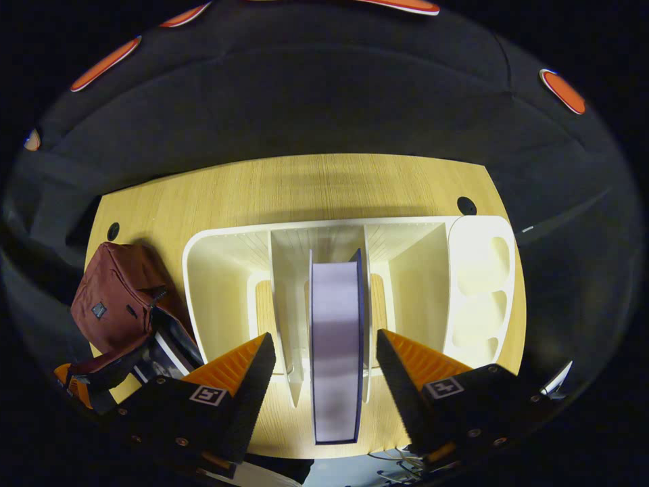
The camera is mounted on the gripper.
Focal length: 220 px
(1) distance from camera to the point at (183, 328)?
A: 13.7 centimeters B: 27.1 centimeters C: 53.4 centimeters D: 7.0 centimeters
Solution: B
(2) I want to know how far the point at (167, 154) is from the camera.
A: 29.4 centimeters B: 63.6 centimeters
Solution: A
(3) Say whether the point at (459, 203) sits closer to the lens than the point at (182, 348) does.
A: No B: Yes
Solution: A
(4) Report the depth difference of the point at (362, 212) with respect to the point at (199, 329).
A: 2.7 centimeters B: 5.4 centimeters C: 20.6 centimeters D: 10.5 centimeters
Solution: C
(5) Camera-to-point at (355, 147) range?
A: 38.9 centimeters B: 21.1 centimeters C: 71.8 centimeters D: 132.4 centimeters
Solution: A
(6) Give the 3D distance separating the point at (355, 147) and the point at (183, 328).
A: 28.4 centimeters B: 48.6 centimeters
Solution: B
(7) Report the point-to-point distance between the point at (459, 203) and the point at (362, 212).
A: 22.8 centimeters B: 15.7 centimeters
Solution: A
